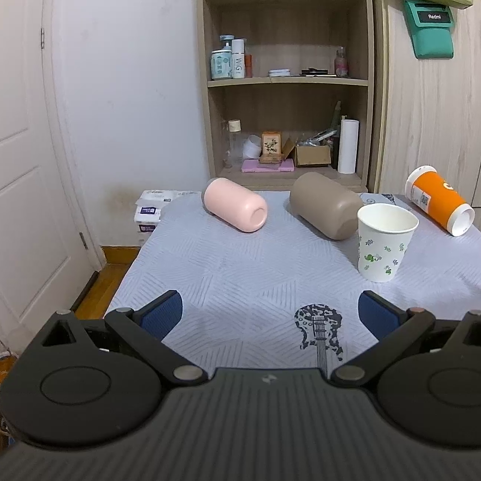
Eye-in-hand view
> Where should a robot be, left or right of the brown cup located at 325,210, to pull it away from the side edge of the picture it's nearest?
left
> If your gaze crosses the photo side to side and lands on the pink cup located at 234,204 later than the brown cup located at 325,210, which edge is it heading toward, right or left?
left
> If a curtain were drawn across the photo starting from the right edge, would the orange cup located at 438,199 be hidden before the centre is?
yes
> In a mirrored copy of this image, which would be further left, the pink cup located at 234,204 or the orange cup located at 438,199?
the orange cup
